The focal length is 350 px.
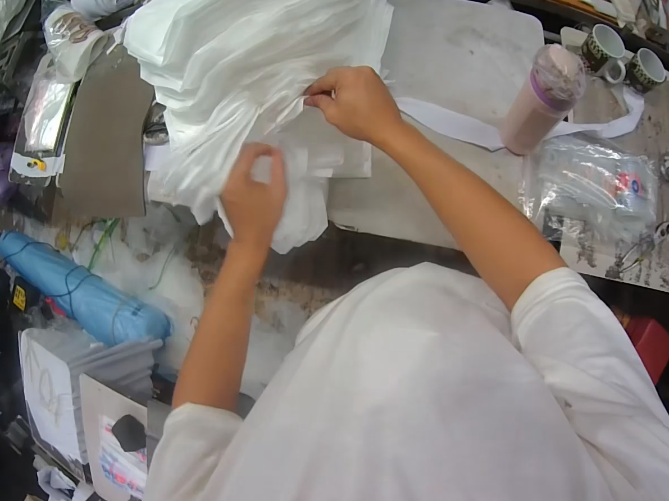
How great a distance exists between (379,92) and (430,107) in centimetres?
28.3

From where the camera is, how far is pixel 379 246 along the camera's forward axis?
4.906 ft

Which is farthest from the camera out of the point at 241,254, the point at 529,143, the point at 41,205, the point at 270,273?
the point at 41,205

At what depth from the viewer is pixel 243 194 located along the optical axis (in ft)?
1.286

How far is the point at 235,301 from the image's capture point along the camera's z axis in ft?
1.333

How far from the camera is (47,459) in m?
0.928

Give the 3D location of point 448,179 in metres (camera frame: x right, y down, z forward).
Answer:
(0.118, -0.073, 0.341)

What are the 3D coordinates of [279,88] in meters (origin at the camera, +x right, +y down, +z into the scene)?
(-0.066, -0.200, 0.392)

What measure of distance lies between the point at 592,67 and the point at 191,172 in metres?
0.795

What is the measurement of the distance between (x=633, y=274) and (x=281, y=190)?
2.300ft

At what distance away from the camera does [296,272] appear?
1.483m

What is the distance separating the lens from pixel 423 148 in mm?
353

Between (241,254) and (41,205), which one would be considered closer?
(241,254)

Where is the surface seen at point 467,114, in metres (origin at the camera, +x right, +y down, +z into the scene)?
(0.256, -0.258, 0.594)

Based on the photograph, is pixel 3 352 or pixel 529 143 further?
pixel 3 352

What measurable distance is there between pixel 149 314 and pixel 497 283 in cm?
164.6

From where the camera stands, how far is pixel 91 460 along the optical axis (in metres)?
0.852

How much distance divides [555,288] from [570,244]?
15.50 inches

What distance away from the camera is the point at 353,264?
1.476m

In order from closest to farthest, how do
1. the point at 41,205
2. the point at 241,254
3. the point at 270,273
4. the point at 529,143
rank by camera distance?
the point at 241,254 < the point at 529,143 < the point at 270,273 < the point at 41,205

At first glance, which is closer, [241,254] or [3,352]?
[241,254]

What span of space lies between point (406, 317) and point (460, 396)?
0.438 feet

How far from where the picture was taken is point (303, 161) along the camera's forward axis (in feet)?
1.648
